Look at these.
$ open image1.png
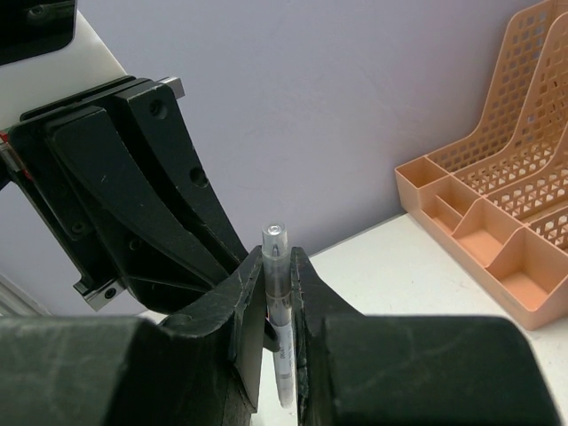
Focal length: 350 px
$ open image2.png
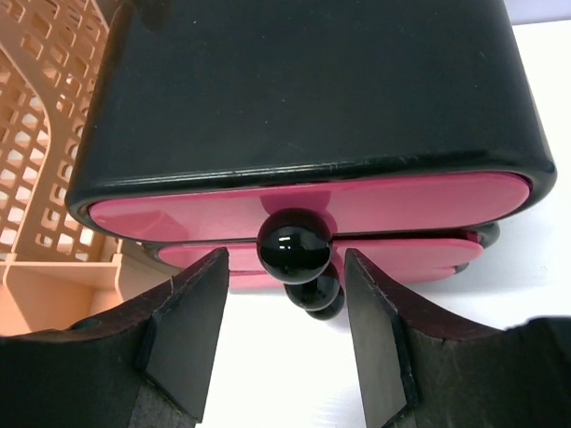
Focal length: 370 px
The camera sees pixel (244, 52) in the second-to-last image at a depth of 50.6 centimetres.
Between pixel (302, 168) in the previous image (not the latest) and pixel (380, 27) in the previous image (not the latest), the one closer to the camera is pixel (380, 27) in the previous image (not the latest).
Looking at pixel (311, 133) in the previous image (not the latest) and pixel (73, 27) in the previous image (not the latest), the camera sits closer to pixel (73, 27) in the previous image (not the latest).
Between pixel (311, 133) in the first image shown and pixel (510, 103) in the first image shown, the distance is 38.0 centimetres.
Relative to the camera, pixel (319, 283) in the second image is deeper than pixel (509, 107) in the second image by 6.4 centimetres.
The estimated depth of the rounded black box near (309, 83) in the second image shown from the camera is 13.7 centimetres.
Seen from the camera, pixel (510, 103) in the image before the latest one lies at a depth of 64.0 centimetres.
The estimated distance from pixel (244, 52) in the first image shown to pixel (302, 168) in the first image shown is 21.3 centimetres.
